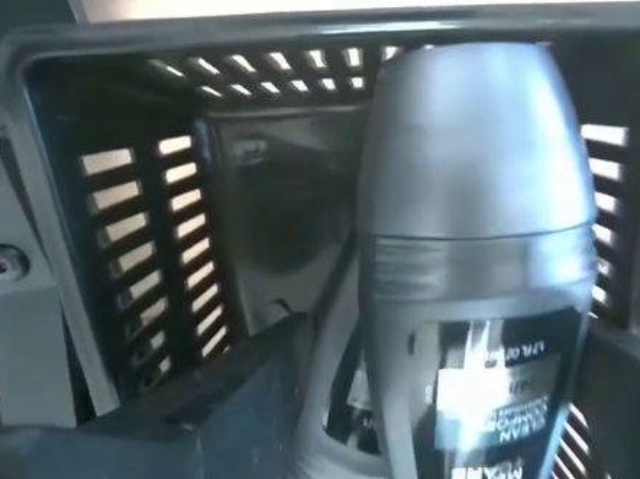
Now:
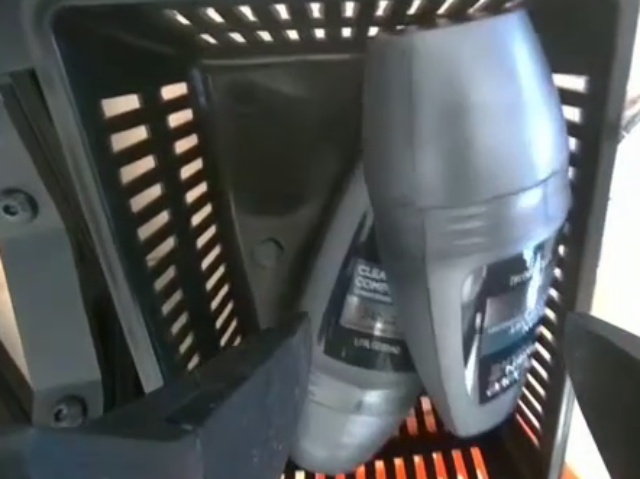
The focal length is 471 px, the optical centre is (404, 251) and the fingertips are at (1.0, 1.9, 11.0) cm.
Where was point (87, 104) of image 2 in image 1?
[62, 161]
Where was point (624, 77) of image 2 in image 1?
out of view
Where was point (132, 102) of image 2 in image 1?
[122, 157]
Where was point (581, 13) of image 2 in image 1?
[617, 57]
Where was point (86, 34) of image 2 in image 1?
[67, 87]
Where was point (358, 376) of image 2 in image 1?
[366, 464]
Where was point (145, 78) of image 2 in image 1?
[139, 132]
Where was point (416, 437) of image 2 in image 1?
out of view
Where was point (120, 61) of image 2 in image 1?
[110, 115]
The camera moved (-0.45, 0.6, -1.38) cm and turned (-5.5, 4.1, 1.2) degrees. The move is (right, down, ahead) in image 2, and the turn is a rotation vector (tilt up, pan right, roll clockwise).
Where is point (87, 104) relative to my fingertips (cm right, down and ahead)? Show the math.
Same point in image 1: (62, 161)
Lens distortion: small
Corrected for the turn = (62, 161) rotated by (5.5, -4.1, -1.2) degrees = (-4, 115)
Disparity in x = -4 - 87 = -91 px
Pixels from centre = -4 - 404 = -408 px
Depth = (focal length * move right - pixels from centre * move ahead) / disparity = (471 * (-0.45) - (-408) * (-1.38)) / (-91) = (-211.95 - 563.04) / (-91) = -774.99 / (-91) = 8.5 cm
Right of the camera = (x - centre x) * depth / focal length = (87 - 404) * 8.5 / 471 = -5.7 cm
Down from the camera = (y - centre y) * depth / focal length = (104 - 251) * 8.5 / 471 = -2.7 cm
Offset = (right, down, depth) - fingertips = (-5.7, -2.7, 8.5) - (1.0, 1.9, 11.0) = (-6.7, -4.6, -2.5) cm
Is that point where the fingertips would close? no
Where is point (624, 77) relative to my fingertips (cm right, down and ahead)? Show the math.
Same point in image 1: out of view, so can't triangulate
Estimated depth: about 9.8 cm
Right of the camera = (x - centre x) * depth / focal length = (624 - 404) * 9.8 / 471 = 4.6 cm
Down from the camera = (y - centre y) * depth / focal length = (77 - 251) * 9.8 / 471 = -3.6 cm
Offset = (right, down, depth) - fingertips = (4.6, -3.6, 9.8) - (1.0, 1.9, 11.0) = (3.6, -5.5, -1.2) cm
Is that point where the fingertips would close? no
